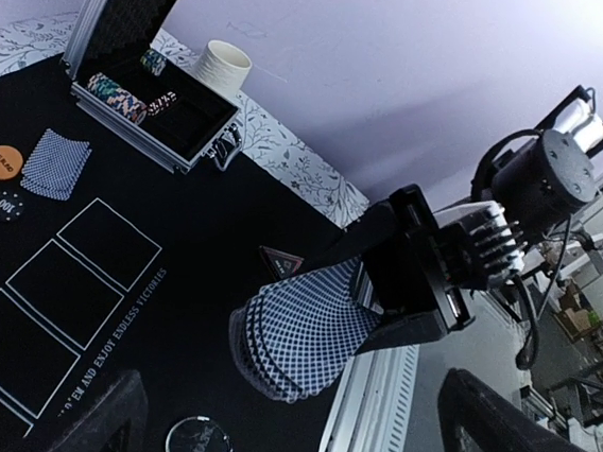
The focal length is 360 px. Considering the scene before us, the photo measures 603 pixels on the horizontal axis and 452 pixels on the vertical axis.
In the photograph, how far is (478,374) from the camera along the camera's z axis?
0.611m

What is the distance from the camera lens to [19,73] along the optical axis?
0.366 meters

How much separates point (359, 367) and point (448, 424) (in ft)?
1.257

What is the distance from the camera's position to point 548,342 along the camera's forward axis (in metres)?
3.261

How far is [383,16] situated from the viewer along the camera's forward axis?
600mm

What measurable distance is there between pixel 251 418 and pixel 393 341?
20.0 cm

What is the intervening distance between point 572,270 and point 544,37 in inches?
36.50

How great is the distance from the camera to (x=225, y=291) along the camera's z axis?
399mm

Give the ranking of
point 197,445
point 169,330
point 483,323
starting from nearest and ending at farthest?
point 197,445
point 169,330
point 483,323

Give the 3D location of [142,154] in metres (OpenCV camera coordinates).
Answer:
(-0.209, -0.093, 0.438)

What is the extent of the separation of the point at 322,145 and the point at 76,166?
1.758 feet

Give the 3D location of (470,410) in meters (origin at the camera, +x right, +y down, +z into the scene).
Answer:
(0.043, 0.047, 0.077)

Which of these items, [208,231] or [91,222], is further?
[208,231]

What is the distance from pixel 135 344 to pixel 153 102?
1.165ft

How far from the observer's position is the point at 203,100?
570 millimetres

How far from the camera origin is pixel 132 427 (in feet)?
0.277

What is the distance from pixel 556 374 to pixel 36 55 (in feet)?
14.317

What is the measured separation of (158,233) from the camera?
1.272ft

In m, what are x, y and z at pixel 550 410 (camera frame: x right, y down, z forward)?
(0.618, 0.462, 0.676)

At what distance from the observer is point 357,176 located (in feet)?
2.603

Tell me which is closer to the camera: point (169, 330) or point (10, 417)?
point (10, 417)

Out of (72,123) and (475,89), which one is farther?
(475,89)

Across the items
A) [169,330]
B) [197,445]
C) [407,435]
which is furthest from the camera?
[407,435]
